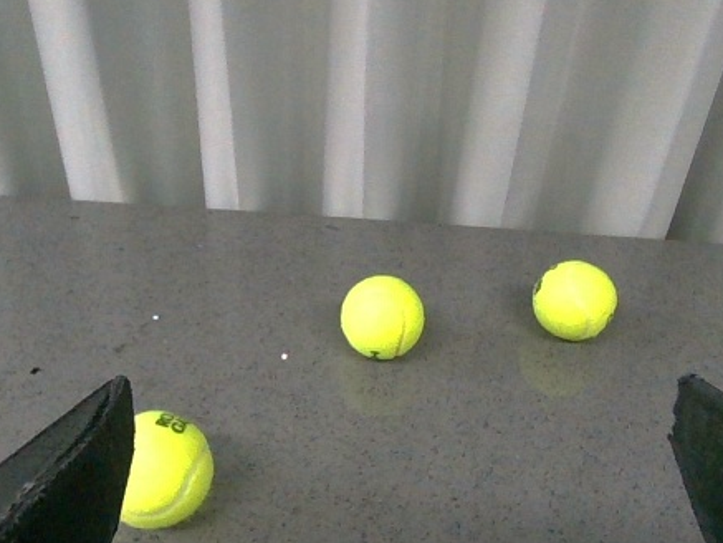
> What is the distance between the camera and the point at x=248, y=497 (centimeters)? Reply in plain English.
The z-distance from the camera to the point at x=248, y=497 is 41.2 centimeters.
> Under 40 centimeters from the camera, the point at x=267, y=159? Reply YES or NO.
NO
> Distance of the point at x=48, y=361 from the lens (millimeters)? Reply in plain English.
The camera sees the point at x=48, y=361 at a depth of 503 millimeters.
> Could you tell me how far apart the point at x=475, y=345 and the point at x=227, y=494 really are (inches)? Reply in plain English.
Between the point at x=475, y=345 and the point at x=227, y=494, the distance is 9.8 inches.
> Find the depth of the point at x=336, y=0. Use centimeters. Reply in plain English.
The camera is separated from the point at x=336, y=0 by 62.2 centimeters.
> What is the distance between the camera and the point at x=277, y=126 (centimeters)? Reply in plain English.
Along the camera's viewing axis, the point at x=277, y=126 is 70.8 centimeters out.
